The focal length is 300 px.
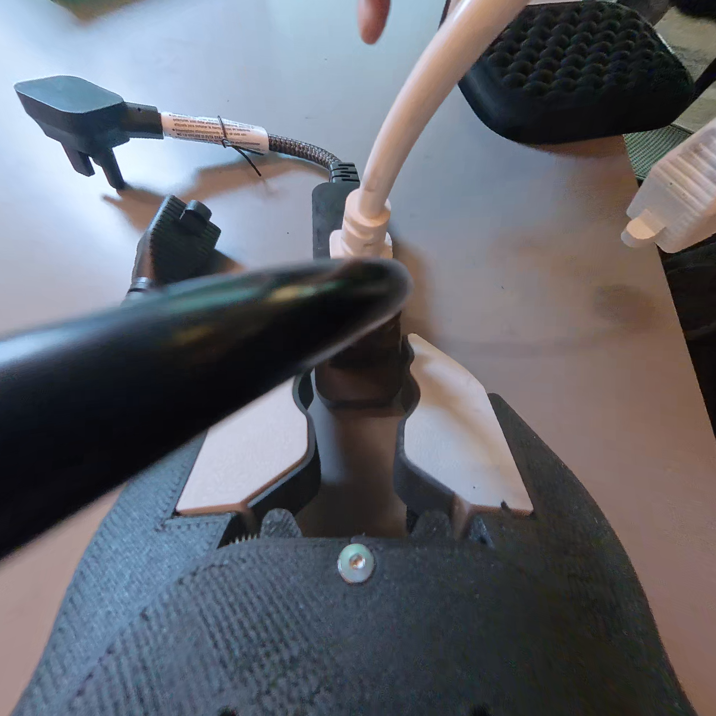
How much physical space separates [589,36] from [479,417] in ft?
1.092

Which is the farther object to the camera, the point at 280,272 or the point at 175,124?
the point at 175,124

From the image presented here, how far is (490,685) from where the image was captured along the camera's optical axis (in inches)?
1.51

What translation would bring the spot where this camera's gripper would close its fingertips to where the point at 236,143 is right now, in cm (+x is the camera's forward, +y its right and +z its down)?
(3.4, -7.2, -11.8)

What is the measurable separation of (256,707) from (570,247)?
0.791 feet

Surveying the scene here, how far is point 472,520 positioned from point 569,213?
22.2 centimetres

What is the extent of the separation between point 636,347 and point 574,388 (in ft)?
0.162

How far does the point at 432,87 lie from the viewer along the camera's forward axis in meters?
0.058

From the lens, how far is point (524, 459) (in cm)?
7.2

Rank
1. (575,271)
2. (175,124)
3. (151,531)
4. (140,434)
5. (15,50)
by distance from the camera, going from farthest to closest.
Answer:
(15,50) > (575,271) > (175,124) > (151,531) > (140,434)

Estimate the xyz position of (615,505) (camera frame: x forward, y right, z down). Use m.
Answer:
(0.144, 0.123, 0.070)

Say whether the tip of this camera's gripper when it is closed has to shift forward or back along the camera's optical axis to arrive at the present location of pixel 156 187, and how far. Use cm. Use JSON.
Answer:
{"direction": "forward", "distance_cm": 3.6}

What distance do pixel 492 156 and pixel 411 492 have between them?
236 mm

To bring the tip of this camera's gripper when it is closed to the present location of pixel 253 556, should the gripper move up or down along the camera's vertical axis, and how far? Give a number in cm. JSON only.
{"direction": "down", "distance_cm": 4.2}

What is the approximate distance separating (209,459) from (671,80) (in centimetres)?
38.4

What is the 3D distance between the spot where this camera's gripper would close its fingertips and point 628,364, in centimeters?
15.3

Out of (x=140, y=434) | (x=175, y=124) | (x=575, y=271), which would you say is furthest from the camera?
(x=575, y=271)

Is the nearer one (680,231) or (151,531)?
(151,531)

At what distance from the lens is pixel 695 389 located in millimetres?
165

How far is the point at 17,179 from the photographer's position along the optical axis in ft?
0.571

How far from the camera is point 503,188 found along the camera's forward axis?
20.2 centimetres

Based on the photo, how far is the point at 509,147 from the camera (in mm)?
214

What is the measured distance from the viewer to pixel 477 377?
6.25 inches

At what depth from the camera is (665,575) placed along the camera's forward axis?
13.6 centimetres

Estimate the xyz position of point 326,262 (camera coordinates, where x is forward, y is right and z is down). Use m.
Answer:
(0.050, -0.005, -0.016)

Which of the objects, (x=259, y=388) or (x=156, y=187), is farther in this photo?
(x=156, y=187)

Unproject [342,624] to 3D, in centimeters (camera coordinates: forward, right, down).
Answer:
(4.3, -0.2, 3.8)
